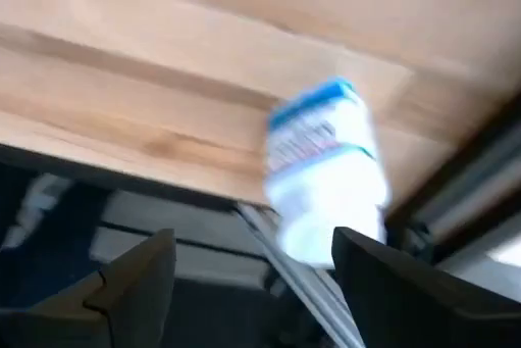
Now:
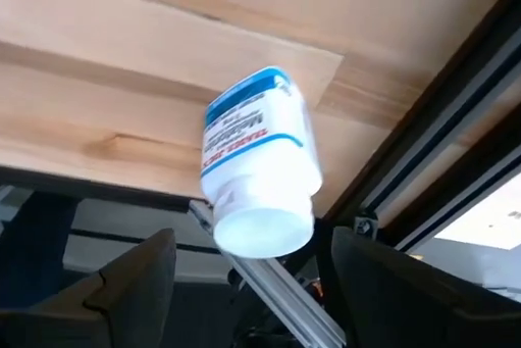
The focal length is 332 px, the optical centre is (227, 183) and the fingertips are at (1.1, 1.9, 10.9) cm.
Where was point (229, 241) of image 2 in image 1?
[297, 248]
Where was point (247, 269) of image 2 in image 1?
[294, 277]
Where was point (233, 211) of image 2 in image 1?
[300, 218]
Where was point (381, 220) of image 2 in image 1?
[436, 236]
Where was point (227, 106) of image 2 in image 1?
[295, 115]
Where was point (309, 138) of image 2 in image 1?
[375, 149]
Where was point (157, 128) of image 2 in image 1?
[220, 132]
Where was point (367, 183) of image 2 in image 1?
[425, 196]
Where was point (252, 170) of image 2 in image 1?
[319, 180]
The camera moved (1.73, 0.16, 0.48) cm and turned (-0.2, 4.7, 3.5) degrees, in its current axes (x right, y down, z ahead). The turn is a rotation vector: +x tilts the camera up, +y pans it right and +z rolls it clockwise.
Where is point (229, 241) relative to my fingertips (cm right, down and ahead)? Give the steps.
Match in image 1: (297, 248)
Lens distortion: small
With the camera's turn undone = (297, 248) rotated by (0.2, -4.7, -3.5) degrees = (273, 242)
Shift in x = 273 - 229 = 44 px
Pixels from centre = 273 - 227 = 46 px
Depth = (focal length * move right - pixels from centre * move ahead) / shift = (332 * 1.73 - 46 * 0.48) / 44 = (574.36 - 22.08) / 44 = 552.28 / 44 = 12.6 cm
Right of the camera = (x - centre x) * depth / focal length = (229 - 227) * 12.6 / 332 = 0.1 cm
Down from the camera = (y - centre y) * depth / focal length = (241 - 183) * 12.6 / 332 = 2.2 cm
From the fingertips = (right, down, depth) - fingertips = (0.1, 2.2, 12.6) - (1.1, 1.9, 10.9) = (-1.0, 0.3, 1.7) cm
Would closing now pinch that exact spot? maybe
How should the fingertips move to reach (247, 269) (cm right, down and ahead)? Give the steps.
Match in image 1: (294, 277)
Lens distortion: small
With the camera's turn undone = (294, 277) rotated by (0.2, -4.7, -3.5) degrees = (271, 271)
Shift in x = 271 - 247 = 24 px
Pixels from centre = 271 - 227 = 44 px
Depth = (focal length * move right - pixels from centre * move ahead) / shift = (332 * 1.73 - 44 * 0.48) / 24 = (574.36 - 21.12) / 24 = 553.24 / 24 = 23.1 cm
Right of the camera = (x - centre x) * depth / focal length = (247 - 227) * 23.1 / 332 = 1.4 cm
Down from the camera = (y - centre y) * depth / focal length = (269 - 183) * 23.1 / 332 = 6.0 cm
From the fingertips = (right, down, depth) - fingertips = (1.4, 6.0, 23.1) - (1.1, 1.9, 10.9) = (0.3, 4.1, 12.2) cm
Would closing now pinch that exact spot? no
